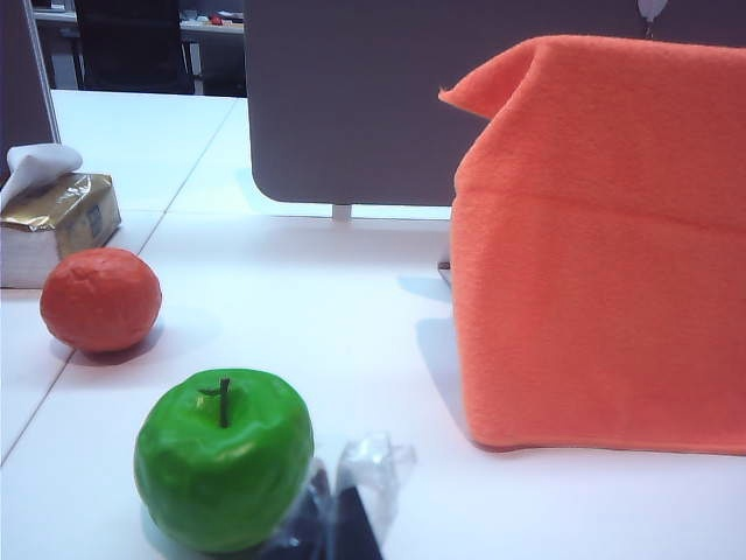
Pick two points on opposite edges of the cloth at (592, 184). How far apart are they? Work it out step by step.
Real size ≈ 24.2 cm
Opposite edges: (592, 36), (592, 447)
Size in the image = 447 - 36 = 411 px
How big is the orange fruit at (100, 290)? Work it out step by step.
Real size ≈ 7.0 cm
Opposite edges: (100, 247), (100, 352)
Size in the image = 352 - 247 = 105 px
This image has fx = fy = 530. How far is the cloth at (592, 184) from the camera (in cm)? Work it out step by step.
Depth = focal length * real size / size in the image = 530 * 24.2 / 411 = 31.2 cm
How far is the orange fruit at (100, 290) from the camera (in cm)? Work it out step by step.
Depth = focal length * real size / size in the image = 530 * 7.0 / 105 = 35.3 cm
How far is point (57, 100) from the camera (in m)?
1.079
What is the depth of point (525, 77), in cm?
31.7
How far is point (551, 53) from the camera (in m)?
0.296
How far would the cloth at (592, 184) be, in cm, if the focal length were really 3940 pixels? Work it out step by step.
Depth = focal length * real size / size in the image = 3940 * 24.2 / 411 = 232.0 cm
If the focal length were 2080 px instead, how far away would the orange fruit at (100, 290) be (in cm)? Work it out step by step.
Depth = focal length * real size / size in the image = 2080 * 7.0 / 105 = 138.7 cm
